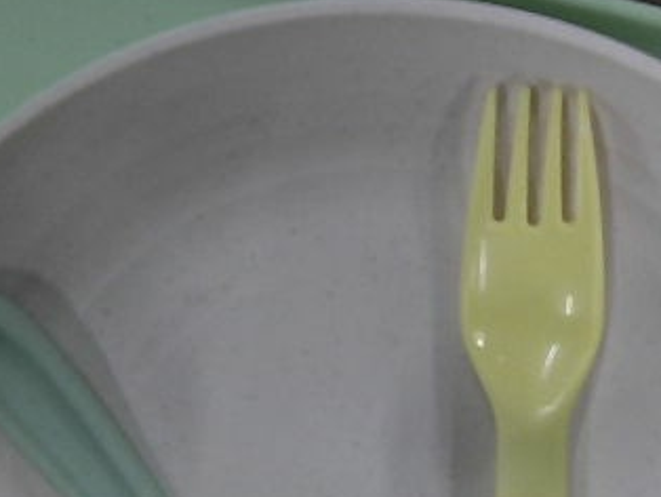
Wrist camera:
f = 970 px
1. From this vantage point, how far off is the surface at (245,476) (cm)? Digits only.
18.6
2. Camera-to-surface at (647,455) range (cm)? Digits only.
17.6
3. Distance of the surface at (287,340) from the lens (cm)? Digits only.
18.2
4. Compute the norm of the vector from the surface at (647,455) to the surface at (245,476). Measure in cm. Digits only.
7.5
5. What is the Euclidean distance between the surface at (596,293) and the surface at (287,340) (cm)? Digits only.
5.7
6. distance the surface at (152,264) and the surface at (3,314)
Measure in cm. Digits only.
2.6
7. What's the depth of the surface at (3,314) in this frame (cm)? Digits only.
17.7
